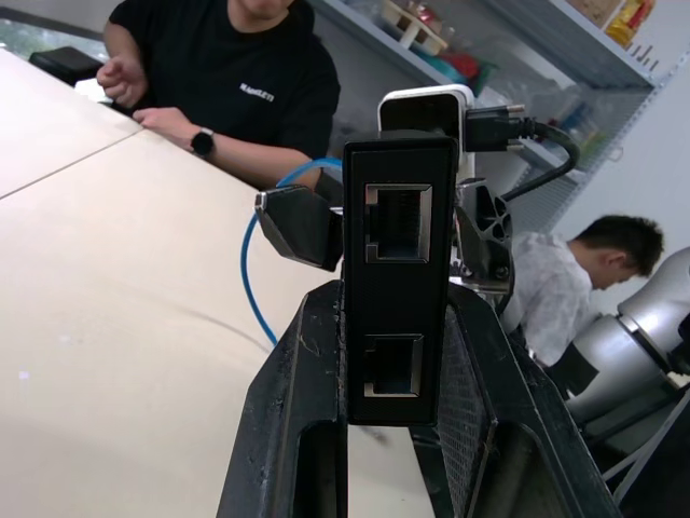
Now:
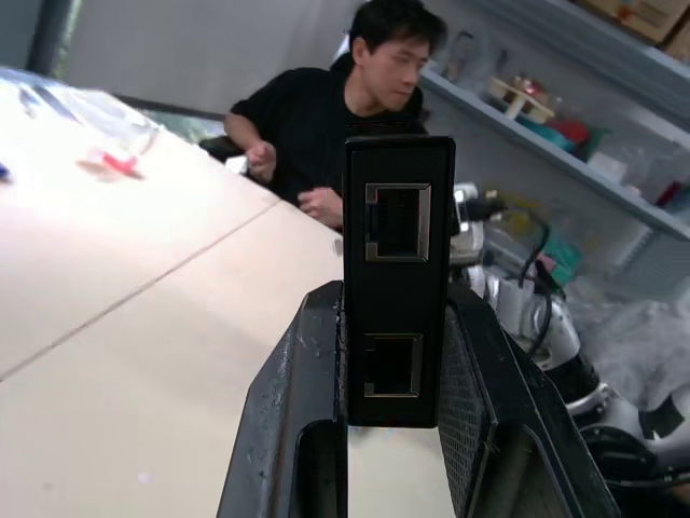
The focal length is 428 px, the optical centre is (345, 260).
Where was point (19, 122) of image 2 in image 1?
out of view
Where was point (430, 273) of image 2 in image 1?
on the gripper
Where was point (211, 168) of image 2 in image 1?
[42, 84]
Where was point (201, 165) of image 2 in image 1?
[24, 79]
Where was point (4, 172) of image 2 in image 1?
out of view
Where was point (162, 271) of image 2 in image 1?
out of view
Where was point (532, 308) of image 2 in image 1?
hidden
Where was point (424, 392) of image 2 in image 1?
on the gripper
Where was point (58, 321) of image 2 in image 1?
out of view
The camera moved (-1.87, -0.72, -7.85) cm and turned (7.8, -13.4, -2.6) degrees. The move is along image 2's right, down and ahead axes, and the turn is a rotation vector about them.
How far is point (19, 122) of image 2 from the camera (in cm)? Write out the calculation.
In image 1: out of view, so can't triangulate
Estimated depth ≈ 54.3 cm
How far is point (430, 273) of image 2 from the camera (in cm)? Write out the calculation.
In image 1: it moves with the camera, so can't triangulate
Estimated depth ≈ 8.2 cm
